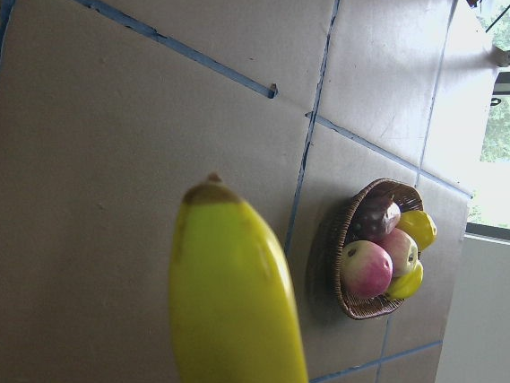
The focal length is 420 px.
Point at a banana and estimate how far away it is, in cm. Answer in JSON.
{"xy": [236, 335], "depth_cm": 12.3}
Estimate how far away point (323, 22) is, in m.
0.560
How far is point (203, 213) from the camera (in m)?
0.126
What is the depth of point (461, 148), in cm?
101.8
